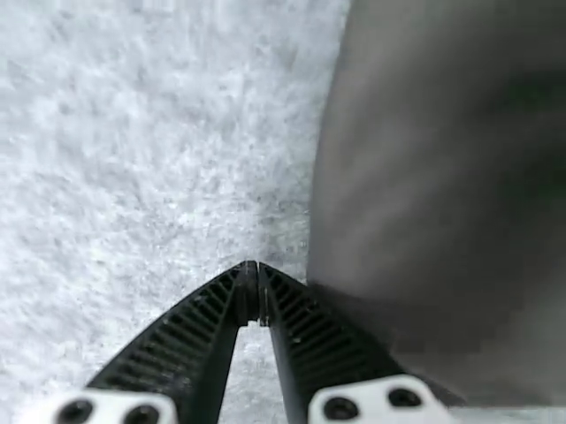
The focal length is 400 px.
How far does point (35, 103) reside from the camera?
0.10m

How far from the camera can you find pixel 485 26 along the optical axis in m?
0.08

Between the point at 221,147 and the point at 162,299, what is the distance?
0.07m

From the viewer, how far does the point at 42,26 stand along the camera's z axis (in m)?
0.09

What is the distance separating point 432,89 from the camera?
92 mm

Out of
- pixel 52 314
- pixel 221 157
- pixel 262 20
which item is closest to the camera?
pixel 262 20

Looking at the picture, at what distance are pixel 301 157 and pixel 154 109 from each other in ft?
0.13

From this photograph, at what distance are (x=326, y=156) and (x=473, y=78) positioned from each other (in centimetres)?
3.8

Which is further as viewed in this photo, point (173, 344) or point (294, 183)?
point (294, 183)

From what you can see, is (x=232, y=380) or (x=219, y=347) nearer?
(x=219, y=347)

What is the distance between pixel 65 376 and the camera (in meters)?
0.17

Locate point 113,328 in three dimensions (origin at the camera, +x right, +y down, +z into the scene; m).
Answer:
(-0.061, 0.046, 0.155)

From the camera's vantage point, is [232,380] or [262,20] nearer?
[262,20]

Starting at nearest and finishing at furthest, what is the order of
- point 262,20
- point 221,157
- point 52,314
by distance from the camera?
point 262,20 → point 221,157 → point 52,314

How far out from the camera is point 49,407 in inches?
2.79

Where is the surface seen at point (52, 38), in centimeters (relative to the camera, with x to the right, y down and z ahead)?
(-5.2, -4.0, 9.6)

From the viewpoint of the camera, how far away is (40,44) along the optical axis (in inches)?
3.80

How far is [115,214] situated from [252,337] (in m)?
0.07

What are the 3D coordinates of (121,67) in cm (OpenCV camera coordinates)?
(-3.7, -3.4, 9.9)

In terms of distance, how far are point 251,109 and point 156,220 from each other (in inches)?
1.87

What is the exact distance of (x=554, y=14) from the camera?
8.1cm

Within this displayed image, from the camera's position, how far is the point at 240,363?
6.40 inches
